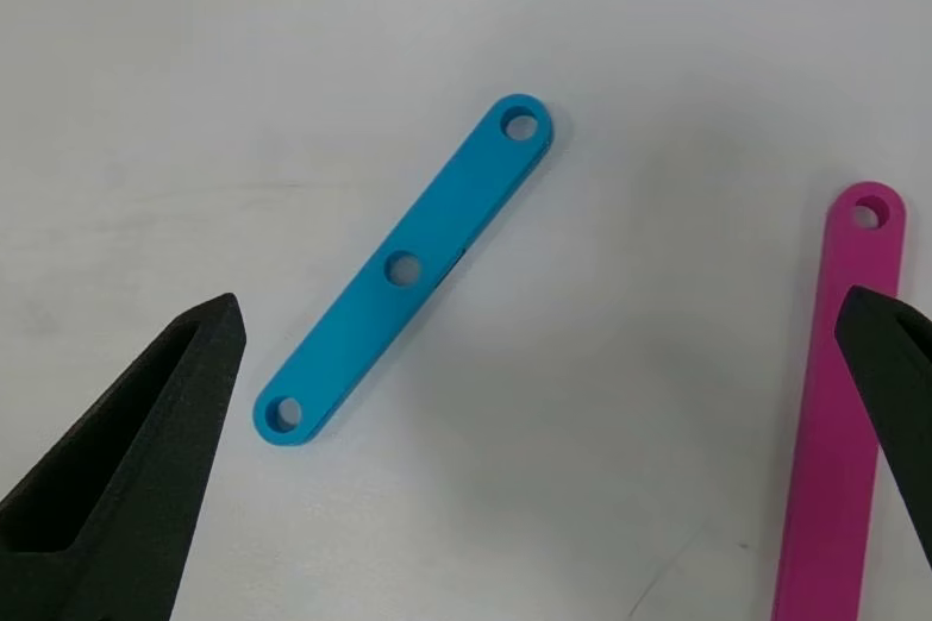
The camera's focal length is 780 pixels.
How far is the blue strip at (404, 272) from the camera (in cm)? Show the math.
Actual size: about 2.0 cm
Endpoints: (376, 249), (431, 294)
Apparent size = sqrt((431 - 376)^2 + (294 - 249)^2) = 71 px
Depth = focal length * actual size / apparent size = 780 * 2.0 / 71 = 22.0 cm
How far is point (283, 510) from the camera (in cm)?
21.2
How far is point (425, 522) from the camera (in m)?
0.207
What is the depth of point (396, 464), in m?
0.210
